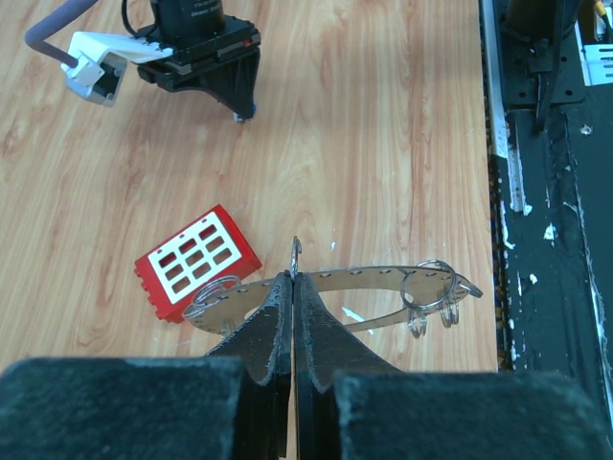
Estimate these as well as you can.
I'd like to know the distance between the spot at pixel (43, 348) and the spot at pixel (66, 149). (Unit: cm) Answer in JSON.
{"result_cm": 23.2}

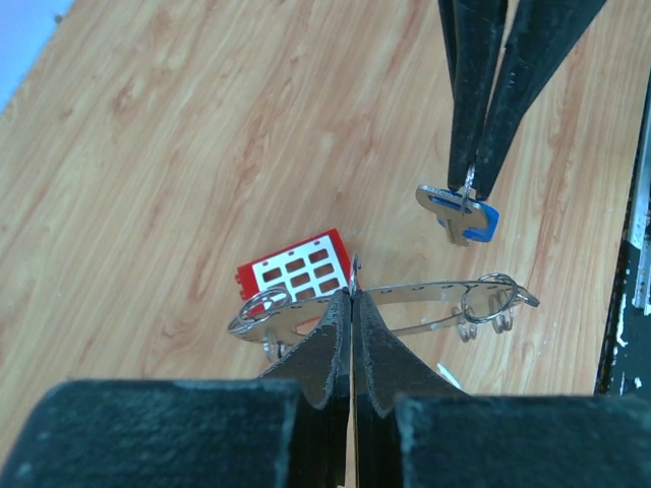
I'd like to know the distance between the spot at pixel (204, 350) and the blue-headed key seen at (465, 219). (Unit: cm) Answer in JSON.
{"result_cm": 33.7}

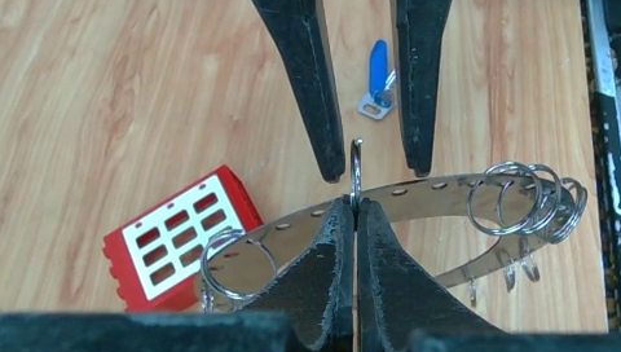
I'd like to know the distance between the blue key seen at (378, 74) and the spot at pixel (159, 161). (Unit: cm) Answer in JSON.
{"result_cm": 18.1}

